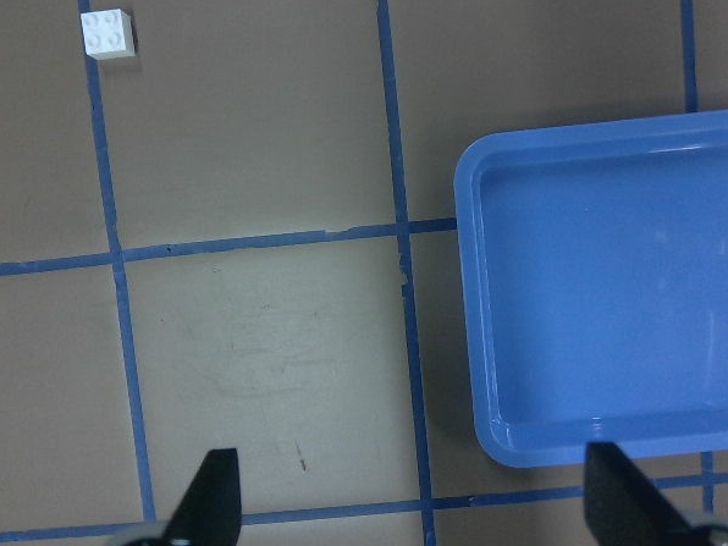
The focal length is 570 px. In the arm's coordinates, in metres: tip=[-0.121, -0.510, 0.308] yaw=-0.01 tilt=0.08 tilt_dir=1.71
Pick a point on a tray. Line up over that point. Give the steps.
Tray: at (606, 231)
Where the gripper would land: (386, 309)
Gap right in the image ≈ 0.181 m
Gap up in the image ≈ 0.063 m
Image right, in the arm's axes = (cos(yaw), sin(yaw)) = (cos(-0.01), sin(-0.01)) = (1.000, -0.010)
Image up, in the arm's axes = (-sin(yaw), cos(yaw)) = (0.010, 1.000)
Move = gap right · image right + gap up · image up = 0.181 · (1.000, -0.010) + 0.063 · (0.010, 1.000) = (0.182, 0.061) m
Target = tip + move = (-0.121, -0.510) + (0.182, 0.061) = (0.061, -0.449) m
Distance to move = √(0.182² + 0.061²) = 0.192 m
Lined up before the move (within 0.02 m)? 0.192 ≥ 0.02, so no
